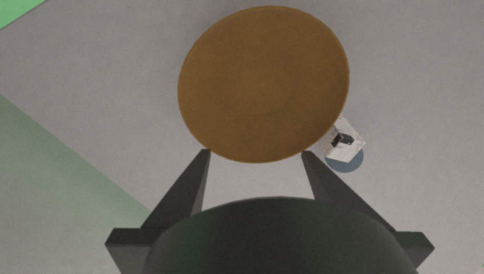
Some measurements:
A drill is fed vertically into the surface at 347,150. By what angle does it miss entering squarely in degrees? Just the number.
0

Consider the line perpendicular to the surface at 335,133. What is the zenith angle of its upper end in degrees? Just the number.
90

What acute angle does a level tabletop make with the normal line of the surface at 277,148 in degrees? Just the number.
27

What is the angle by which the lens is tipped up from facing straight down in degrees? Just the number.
38

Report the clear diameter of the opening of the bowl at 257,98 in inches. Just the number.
7.2

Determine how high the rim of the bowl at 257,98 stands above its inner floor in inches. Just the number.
2.2

